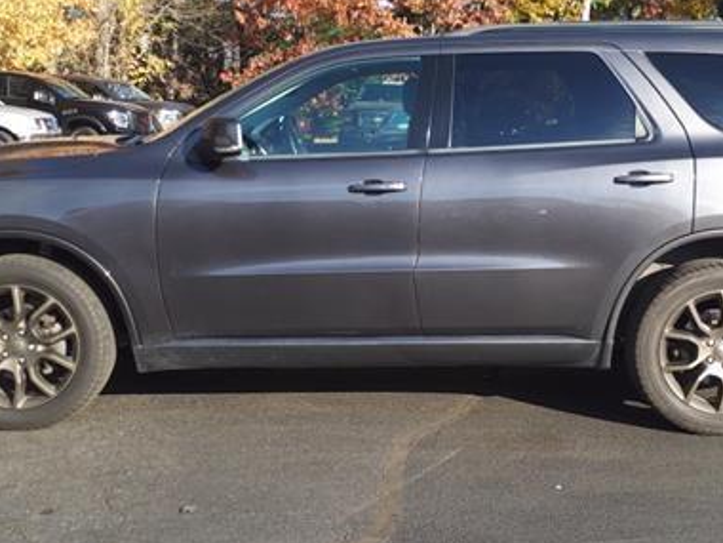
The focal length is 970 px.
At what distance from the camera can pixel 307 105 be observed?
440 cm

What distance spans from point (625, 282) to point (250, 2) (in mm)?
18302

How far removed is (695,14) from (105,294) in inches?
892

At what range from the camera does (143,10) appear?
32.1 meters

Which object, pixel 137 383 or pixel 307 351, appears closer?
pixel 307 351

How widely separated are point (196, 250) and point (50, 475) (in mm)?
1085

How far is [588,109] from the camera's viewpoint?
13.9 feet

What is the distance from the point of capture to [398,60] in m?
4.34

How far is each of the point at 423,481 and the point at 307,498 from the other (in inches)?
18.4

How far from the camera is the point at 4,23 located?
59.8ft

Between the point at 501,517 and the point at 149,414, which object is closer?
the point at 501,517

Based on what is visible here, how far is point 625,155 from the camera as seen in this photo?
4.12 metres

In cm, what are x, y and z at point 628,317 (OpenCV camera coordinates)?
(121, 21, 431)

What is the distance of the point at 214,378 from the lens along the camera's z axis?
5.10m

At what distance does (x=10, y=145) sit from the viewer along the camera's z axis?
16.3 ft

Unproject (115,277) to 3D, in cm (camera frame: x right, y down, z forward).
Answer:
(-108, 2, 432)

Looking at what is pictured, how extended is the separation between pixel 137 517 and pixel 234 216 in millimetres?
1308

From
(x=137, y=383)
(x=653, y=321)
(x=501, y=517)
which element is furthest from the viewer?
(x=137, y=383)

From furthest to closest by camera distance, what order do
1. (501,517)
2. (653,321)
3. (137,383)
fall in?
(137,383), (653,321), (501,517)

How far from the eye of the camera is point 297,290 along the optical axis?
13.9 feet

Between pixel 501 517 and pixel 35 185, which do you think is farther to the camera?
pixel 35 185

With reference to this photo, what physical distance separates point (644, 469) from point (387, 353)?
1191mm

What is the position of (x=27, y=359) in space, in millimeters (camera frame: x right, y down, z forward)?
(-1480, 386, 4415)
